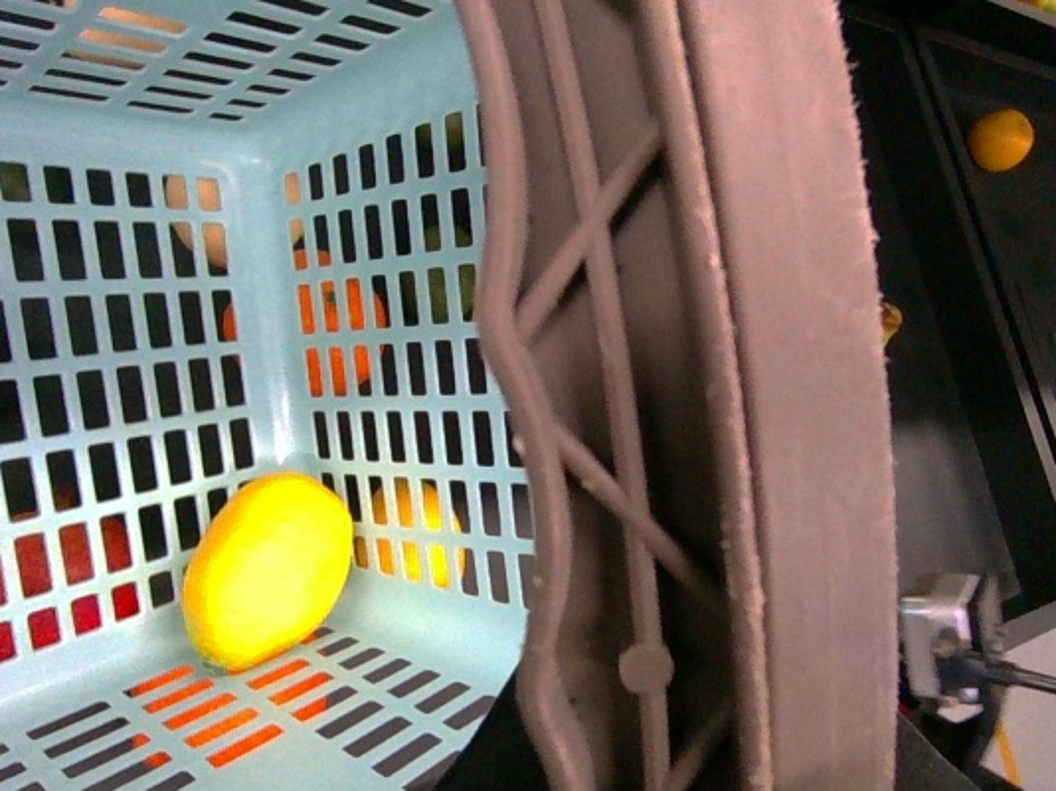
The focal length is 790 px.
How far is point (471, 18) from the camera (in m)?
0.071
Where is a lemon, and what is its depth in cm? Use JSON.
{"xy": [432, 511], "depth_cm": 32.9}
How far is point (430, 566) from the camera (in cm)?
31.2
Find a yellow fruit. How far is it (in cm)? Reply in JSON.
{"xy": [269, 566], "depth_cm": 29.5}
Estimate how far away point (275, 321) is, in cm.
33.3
